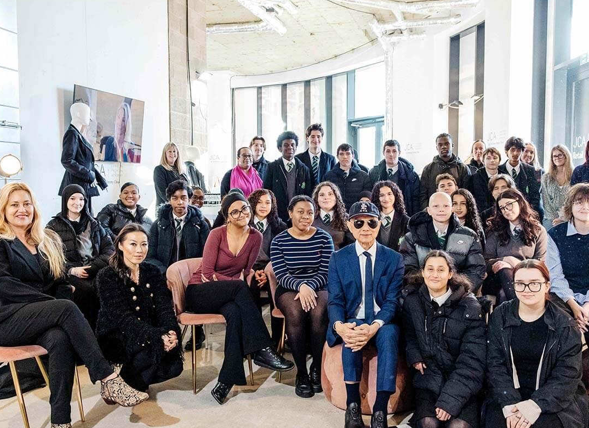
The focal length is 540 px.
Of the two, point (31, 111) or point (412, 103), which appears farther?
point (412, 103)

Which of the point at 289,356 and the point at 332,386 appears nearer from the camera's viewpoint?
the point at 332,386

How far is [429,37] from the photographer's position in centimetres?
998

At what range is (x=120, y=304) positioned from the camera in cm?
300

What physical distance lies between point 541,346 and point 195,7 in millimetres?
6991

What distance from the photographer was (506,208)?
148 inches

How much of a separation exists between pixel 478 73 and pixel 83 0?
21.0 feet

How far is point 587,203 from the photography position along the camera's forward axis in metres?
3.24

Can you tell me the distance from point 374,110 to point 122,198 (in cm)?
875

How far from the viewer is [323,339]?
10.9 feet

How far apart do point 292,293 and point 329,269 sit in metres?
0.38

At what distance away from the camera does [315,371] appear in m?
3.38

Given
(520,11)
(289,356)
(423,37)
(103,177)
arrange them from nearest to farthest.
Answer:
(289,356)
(103,177)
(520,11)
(423,37)

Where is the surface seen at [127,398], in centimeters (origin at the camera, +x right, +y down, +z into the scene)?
(-85, 94, 273)

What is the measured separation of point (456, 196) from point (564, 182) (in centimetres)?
154

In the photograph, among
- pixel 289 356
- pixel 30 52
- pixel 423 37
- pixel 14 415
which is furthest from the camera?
pixel 423 37

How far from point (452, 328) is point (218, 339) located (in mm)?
2280

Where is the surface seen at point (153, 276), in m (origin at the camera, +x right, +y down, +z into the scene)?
(-0.84, 0.37, 3.19)

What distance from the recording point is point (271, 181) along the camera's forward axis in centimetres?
512

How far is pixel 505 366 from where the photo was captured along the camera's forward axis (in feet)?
8.69

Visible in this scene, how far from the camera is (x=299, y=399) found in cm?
319

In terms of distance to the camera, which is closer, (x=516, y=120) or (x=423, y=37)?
(x=516, y=120)

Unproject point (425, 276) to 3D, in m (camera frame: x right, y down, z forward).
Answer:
(0.69, 0.33, 2.84)
